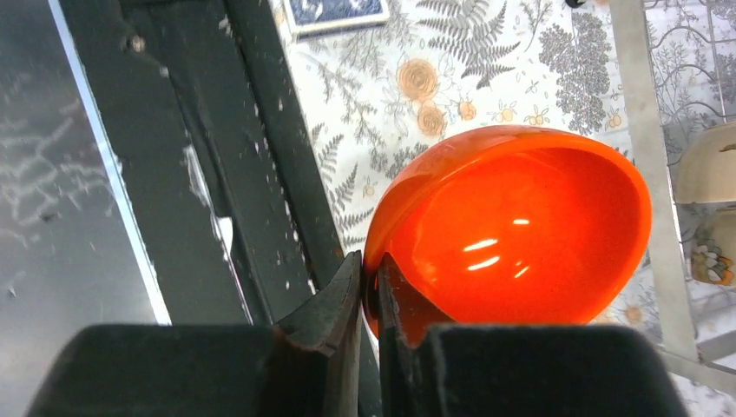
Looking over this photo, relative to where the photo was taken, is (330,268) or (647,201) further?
(330,268)

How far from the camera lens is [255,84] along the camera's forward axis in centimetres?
33.7

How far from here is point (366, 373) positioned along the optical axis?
0.372 feet

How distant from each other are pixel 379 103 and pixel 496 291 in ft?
0.732

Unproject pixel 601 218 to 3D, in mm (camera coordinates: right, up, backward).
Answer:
(95, -2, -154)

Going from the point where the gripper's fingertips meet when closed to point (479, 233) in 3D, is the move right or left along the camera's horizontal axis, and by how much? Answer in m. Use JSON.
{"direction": "right", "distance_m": 0.053}

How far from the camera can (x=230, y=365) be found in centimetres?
3.2

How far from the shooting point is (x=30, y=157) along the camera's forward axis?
287mm

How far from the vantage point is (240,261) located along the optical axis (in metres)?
0.319

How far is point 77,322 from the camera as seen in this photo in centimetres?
29.1

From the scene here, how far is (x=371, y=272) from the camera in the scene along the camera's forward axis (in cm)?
12.3

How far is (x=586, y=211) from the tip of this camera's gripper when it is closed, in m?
0.094

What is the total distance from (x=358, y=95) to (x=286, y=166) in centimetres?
9.2

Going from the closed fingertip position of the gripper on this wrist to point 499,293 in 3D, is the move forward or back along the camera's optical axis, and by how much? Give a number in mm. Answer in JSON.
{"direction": "forward", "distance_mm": 35}

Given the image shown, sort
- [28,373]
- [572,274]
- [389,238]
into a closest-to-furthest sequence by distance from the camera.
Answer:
[389,238], [572,274], [28,373]

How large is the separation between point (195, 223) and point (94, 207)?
7.7cm

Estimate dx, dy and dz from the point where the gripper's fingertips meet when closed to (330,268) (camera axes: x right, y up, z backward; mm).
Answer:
(-37, -32, -191)

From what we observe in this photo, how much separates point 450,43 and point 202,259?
0.996 ft

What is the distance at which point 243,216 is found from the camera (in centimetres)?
32.1

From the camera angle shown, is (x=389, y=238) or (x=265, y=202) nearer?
(x=389, y=238)

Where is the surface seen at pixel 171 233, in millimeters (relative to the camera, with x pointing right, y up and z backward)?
(-164, -17, -307)

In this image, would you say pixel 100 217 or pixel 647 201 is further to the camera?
pixel 100 217

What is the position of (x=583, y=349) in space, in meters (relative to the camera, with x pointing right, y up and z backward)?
(0.018, -0.012, -0.032)

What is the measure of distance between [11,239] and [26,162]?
59 mm

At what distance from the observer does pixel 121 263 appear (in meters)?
0.300

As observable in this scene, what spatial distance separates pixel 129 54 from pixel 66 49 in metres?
0.045

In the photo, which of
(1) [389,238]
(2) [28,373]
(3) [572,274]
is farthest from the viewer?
(2) [28,373]
